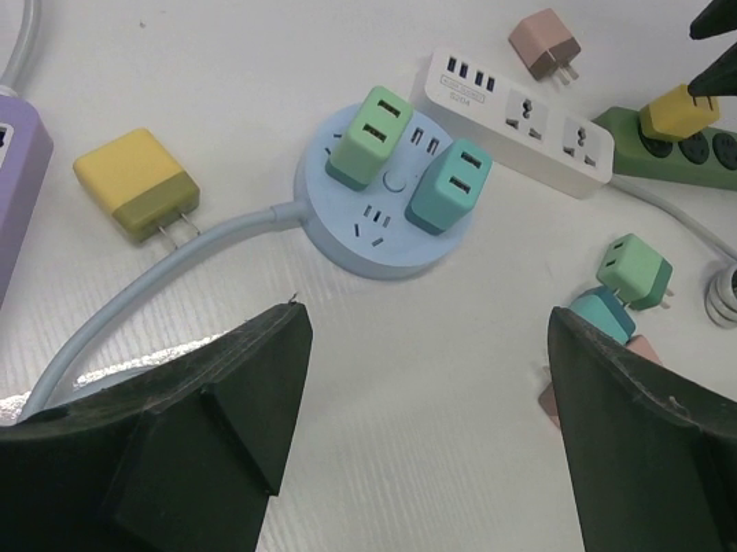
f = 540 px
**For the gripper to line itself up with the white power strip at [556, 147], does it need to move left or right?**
right

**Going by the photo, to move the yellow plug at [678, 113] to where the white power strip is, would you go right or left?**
left

